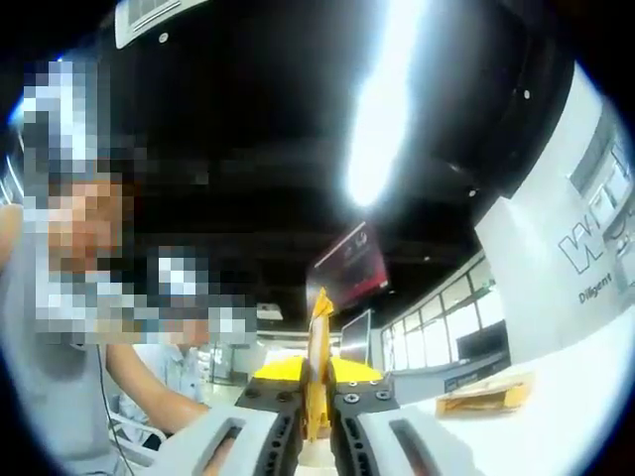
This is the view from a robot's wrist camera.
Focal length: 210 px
Q1. The surface at x=437, y=193 is how far from the camera? In metres, please. Round it.
A1. ~2.2 meters

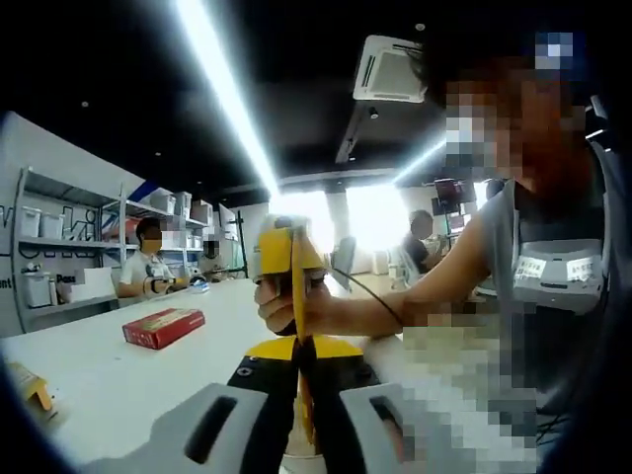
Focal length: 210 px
Q2. The surface at x=215, y=109 is how far from the camera? In metres, please. Round it.
A2. ~2.0 meters

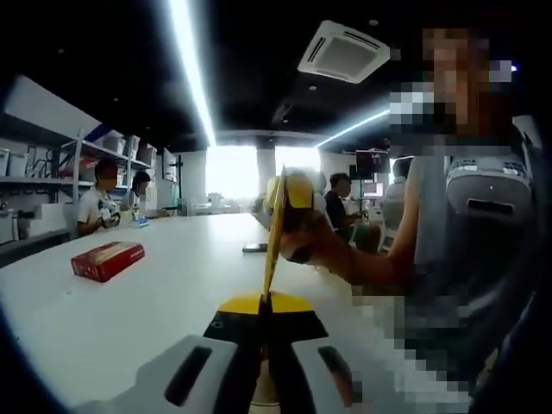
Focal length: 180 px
Q3. The surface at x=140, y=265 is how far from the camera? In metres, please. Round it.
A3. ~0.4 meters

